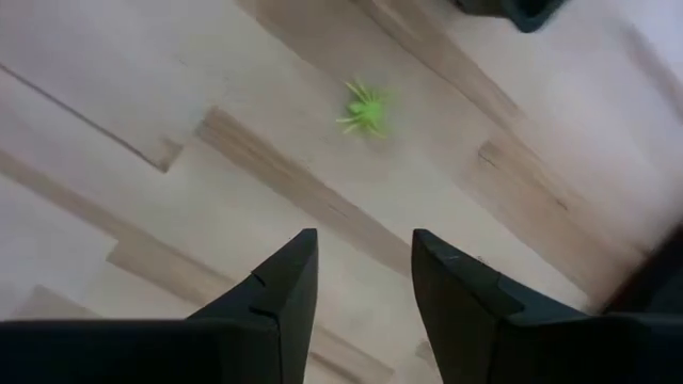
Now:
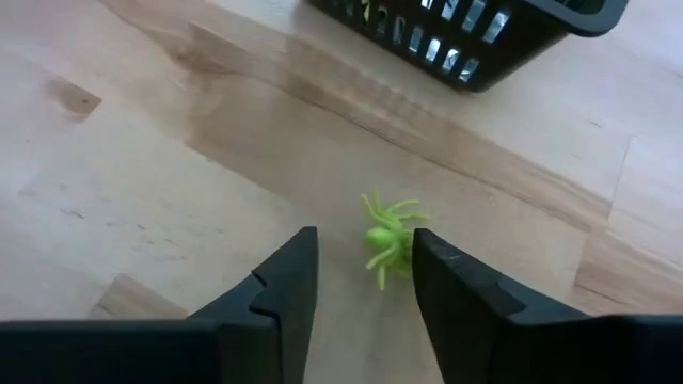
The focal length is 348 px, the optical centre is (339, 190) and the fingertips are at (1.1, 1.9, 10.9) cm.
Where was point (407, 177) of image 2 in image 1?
[400, 70]
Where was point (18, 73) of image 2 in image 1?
out of view
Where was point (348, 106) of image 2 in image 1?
[374, 6]
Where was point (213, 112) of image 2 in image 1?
out of view
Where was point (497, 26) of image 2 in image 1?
out of view
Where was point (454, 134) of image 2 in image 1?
[441, 42]
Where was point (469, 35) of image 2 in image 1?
out of view
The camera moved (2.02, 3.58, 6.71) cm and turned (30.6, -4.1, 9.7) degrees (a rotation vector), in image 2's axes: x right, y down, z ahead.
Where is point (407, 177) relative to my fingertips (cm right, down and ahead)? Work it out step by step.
In image 1: (400, 70)
Lens distortion: small
With the camera's turn undone = (400, 70) rotated by (-30.6, 4.1, -9.7) degrees = (418, 250)
Parallax in y = 250 - 177 = 73 px
Pixels from centre = 250 - 190 = 60 px
Depth = (focal length * move down - pixels from centre * move ahead) / parallax = (348 * 3.58 - 60 * 6.71) / 73 = (1245.84 - 402.6) / 73 = 843.24 / 73 = 11.6 cm
Right of the camera = (x - centre x) * depth / focal length = (407 - 339) * 11.6 / 348 = 2.3 cm
Down from the camera = (y - centre y) * depth / focal length = (177 - 190) * 11.6 / 348 = -0.4 cm
Offset = (right, down, depth) - fingertips = (2.3, -0.4, 11.6) - (1.1, 1.9, 10.9) = (1.2, -2.3, 0.7) cm
Would the fingertips close on that exact spot? no
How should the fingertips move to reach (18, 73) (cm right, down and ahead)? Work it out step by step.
In image 1: out of view, so can't triangulate
Depth by eye: about 12.3 cm
Right of the camera: about -11.5 cm
Down from the camera: about -4.2 cm
Offset = (right, down, depth) - fingertips = (-11.5, -4.2, 12.3) - (1.1, 1.9, 10.9) = (-12.6, -6.1, 1.4) cm
Would the fingertips close on that exact spot? no
